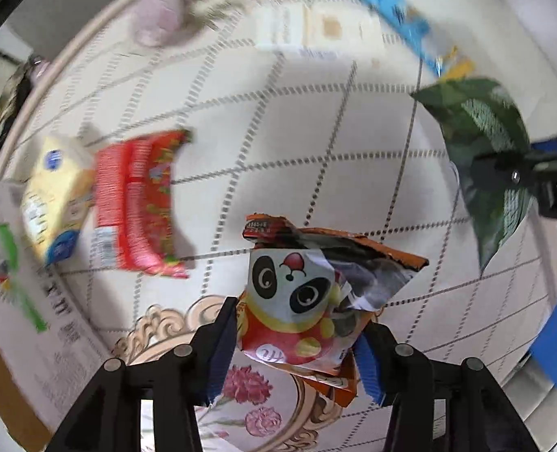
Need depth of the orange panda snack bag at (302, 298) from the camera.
roughly 8.4 centimetres

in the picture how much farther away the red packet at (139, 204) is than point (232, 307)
roughly 3.2 centimetres

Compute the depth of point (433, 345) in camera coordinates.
roughly 14.1 centimetres

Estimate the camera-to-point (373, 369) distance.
roughly 7.0 centimetres

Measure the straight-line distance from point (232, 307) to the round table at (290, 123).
roughly 10.4 centimetres

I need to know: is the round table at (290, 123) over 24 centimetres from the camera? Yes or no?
no

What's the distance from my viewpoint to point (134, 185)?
roughly 13.6 centimetres

